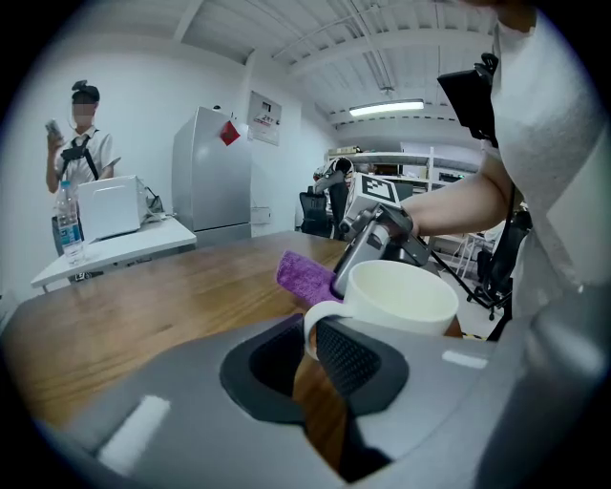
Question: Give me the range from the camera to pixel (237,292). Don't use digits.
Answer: nine inches

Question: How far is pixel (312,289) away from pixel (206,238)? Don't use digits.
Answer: forty-three inches

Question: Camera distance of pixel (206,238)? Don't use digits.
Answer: thirty-seven inches

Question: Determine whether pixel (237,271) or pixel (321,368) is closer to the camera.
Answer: pixel (321,368)

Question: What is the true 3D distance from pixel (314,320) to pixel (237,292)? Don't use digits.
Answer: seven inches

